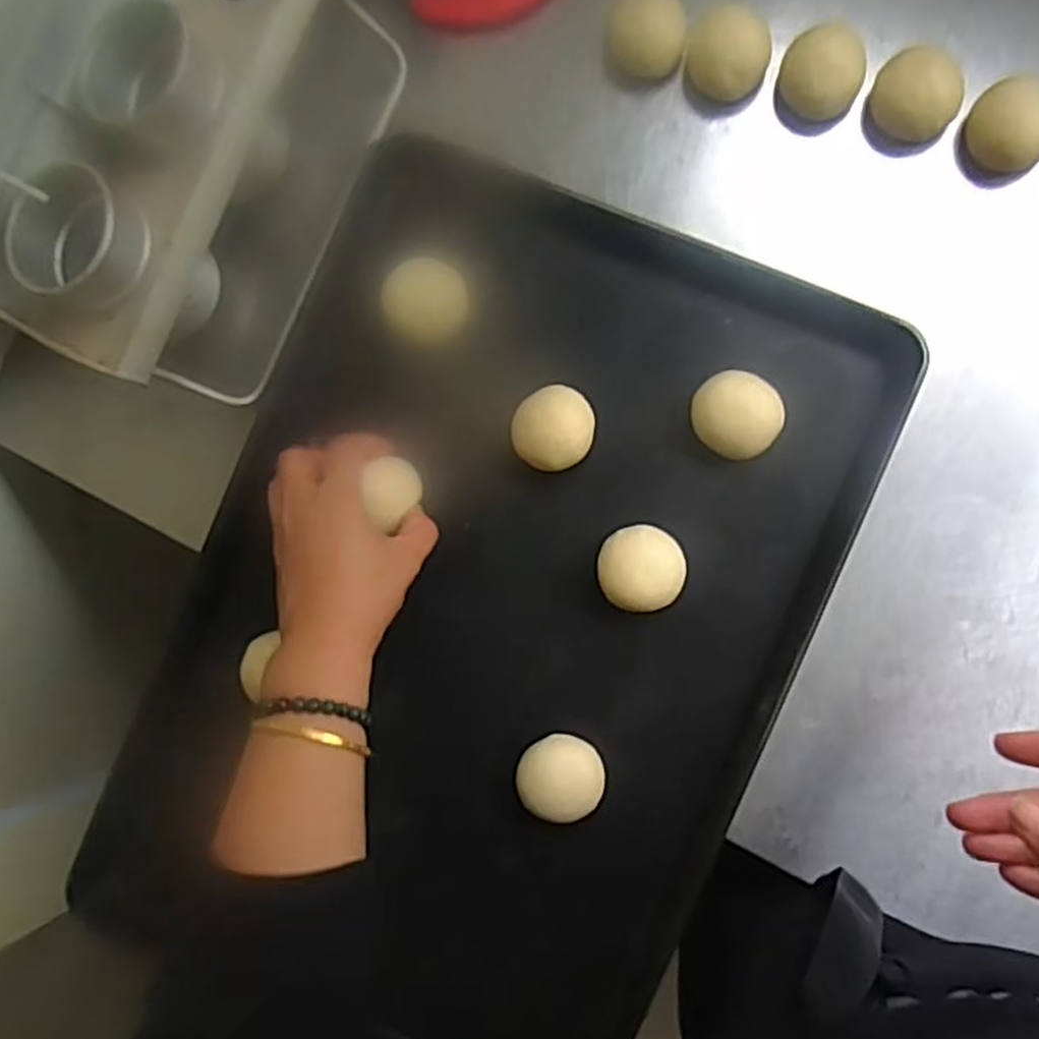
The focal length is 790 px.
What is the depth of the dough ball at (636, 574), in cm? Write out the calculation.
Endpoints: (596, 569), (687, 569)
Actual span ≈ 6.2 cm
Span in the image = 687 − 596 = 91 px
Distance = focal length × actual span / span in the image = 790 × 6.2 / 91 = 53.8 cm
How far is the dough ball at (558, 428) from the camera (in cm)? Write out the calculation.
Endpoints: (552, 384), (552, 473)
Actual span ≈ 6.1 cm
Span in the image = 473 − 384 = 89 px
Distance = focal length × actual span / span in the image = 790 × 6.1 / 89 = 54.1 cm
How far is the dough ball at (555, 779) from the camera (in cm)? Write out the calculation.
Endpoints: (560, 733), (560, 825)
Actual span ≈ 6.3 cm
Span in the image = 825 − 733 = 92 px
Distance = focal length × actual span / span in the image = 790 × 6.3 / 92 = 54.1 cm
